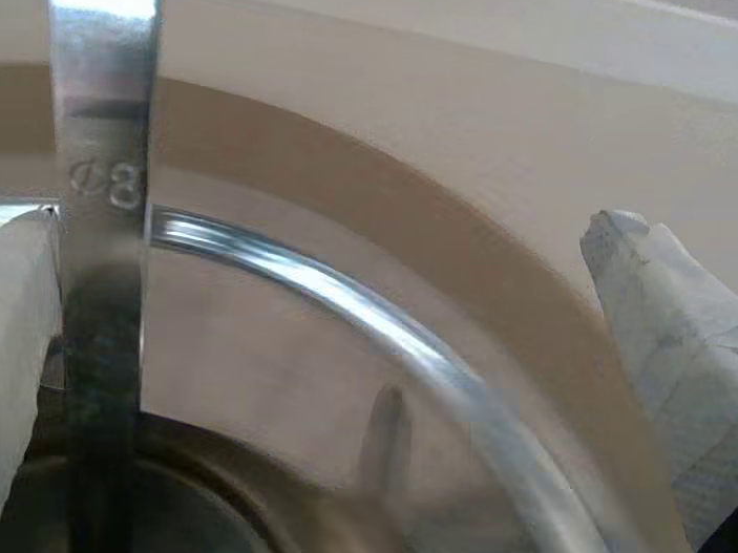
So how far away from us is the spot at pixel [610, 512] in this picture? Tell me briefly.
Looks like 15.9 centimetres.

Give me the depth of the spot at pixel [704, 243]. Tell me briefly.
It's about 22.8 centimetres away.

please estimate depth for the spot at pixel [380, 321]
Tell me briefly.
16.5 centimetres, roughly.

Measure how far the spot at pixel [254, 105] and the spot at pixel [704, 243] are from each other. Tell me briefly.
My estimate is 14.7 centimetres.

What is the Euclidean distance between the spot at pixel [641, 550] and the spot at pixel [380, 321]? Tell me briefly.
About 7.4 centimetres apart.

